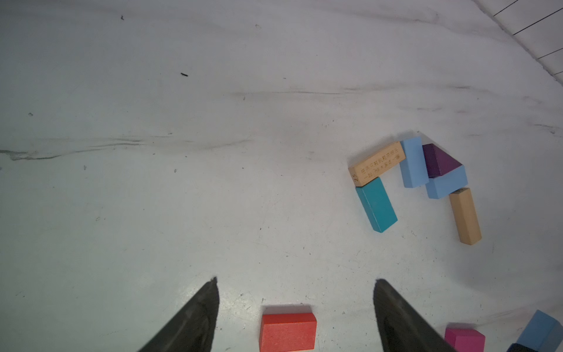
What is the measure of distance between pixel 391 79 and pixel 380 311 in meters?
0.25

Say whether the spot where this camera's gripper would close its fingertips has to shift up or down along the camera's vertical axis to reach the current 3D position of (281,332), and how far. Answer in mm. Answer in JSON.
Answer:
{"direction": "down", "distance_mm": 77}

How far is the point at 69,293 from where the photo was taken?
0.17 m

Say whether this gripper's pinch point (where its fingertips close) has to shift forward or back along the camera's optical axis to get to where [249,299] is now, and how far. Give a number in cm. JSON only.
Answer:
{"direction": "forward", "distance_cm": 8.5}

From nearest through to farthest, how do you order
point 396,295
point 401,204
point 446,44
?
point 396,295, point 401,204, point 446,44

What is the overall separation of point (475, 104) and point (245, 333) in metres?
0.40

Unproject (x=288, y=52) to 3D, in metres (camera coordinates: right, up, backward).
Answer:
(0.002, 0.124, -0.213)

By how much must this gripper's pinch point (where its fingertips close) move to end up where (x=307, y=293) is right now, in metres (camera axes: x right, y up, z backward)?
(0.023, -0.071, -0.121)

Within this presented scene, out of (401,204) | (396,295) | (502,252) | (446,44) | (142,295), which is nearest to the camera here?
(396,295)

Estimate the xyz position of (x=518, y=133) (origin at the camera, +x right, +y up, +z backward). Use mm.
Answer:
(347, 59, -296)

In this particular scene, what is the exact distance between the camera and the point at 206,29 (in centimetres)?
19.2

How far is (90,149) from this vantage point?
0.17 metres

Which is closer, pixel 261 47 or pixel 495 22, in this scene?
pixel 261 47

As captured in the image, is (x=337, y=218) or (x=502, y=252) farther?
(x=502, y=252)

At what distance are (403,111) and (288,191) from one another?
176mm

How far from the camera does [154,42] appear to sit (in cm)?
18.2

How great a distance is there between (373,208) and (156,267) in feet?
0.72

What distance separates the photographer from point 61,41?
0.552 feet

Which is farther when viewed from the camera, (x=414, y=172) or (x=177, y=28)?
(x=414, y=172)

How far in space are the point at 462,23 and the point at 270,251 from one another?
0.37 metres

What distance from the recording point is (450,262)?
25.7cm

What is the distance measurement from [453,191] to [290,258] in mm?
224

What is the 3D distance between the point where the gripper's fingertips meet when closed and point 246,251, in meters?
0.10

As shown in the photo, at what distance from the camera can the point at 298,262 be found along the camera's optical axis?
20.6 cm

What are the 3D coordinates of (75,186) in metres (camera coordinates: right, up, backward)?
(-0.180, -0.009, -0.168)

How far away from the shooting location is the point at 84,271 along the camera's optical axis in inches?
6.77

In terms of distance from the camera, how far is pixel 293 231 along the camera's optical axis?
0.18m
